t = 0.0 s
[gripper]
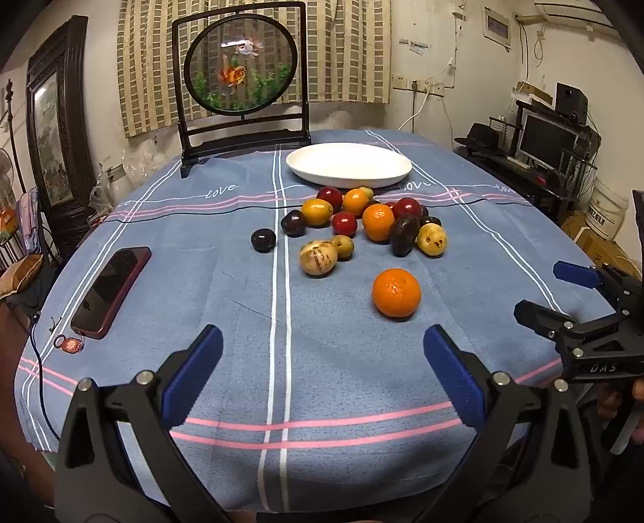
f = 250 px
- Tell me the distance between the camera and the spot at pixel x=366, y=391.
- 0.148 m
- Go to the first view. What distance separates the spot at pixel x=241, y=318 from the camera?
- 0.209 m
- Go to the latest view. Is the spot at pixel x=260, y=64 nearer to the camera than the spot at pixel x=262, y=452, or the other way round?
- the spot at pixel x=262, y=452
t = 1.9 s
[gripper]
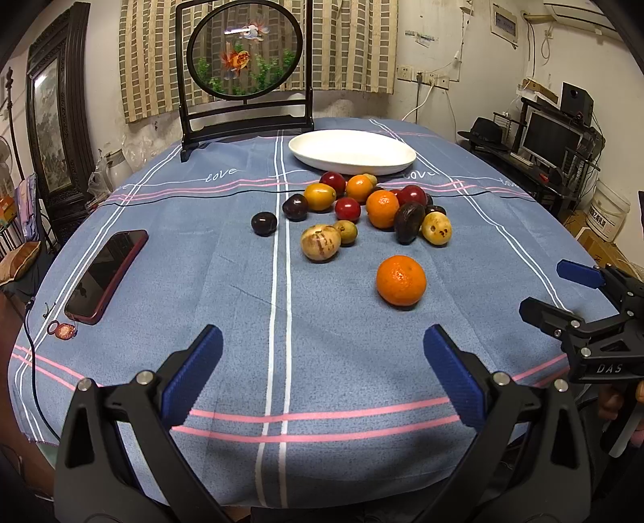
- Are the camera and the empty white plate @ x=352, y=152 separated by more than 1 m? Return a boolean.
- false
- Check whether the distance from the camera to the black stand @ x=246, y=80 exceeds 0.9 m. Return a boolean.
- false
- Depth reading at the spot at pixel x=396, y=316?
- 0.196 m
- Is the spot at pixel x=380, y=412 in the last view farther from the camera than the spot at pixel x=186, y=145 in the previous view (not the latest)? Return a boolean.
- false
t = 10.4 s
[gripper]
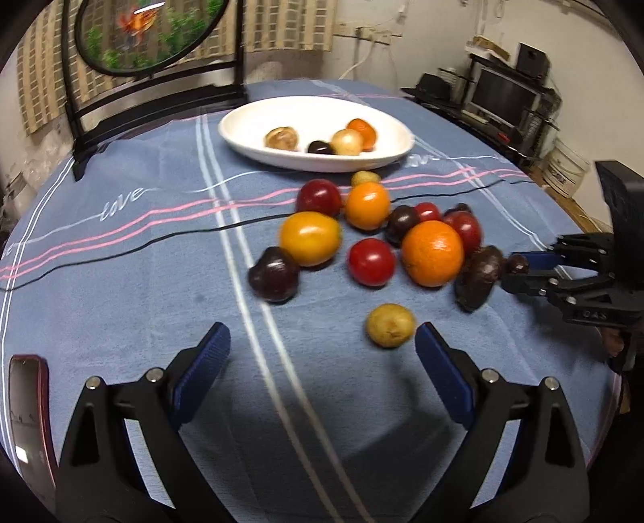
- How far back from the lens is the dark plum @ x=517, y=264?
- 0.167 m
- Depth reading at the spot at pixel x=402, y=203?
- 0.230 m
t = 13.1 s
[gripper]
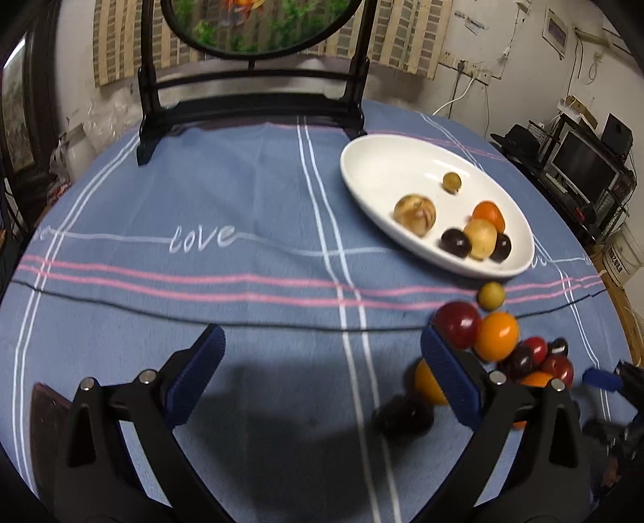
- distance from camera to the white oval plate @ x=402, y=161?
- 0.314 m
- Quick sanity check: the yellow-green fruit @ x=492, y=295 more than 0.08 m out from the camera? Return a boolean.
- true
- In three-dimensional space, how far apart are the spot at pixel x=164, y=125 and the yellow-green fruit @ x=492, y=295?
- 0.496 m
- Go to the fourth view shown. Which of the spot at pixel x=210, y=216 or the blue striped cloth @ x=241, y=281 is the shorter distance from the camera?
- the blue striped cloth @ x=241, y=281
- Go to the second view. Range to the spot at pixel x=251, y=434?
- 0.113 m
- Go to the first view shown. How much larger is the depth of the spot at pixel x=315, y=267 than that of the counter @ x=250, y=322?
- 0.036 m
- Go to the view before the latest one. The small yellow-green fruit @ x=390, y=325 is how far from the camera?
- 0.125 m
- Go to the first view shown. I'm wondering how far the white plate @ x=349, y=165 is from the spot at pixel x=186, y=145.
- 0.444 m
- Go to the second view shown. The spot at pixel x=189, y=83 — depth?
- 0.854 m
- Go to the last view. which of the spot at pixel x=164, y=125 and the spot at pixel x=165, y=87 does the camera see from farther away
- the spot at pixel x=164, y=125
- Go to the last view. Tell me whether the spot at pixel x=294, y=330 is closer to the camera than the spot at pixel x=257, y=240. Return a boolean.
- true
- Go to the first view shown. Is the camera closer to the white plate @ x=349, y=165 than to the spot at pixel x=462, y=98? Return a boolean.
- true
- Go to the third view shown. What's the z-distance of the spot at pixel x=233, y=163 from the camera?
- 0.250 m
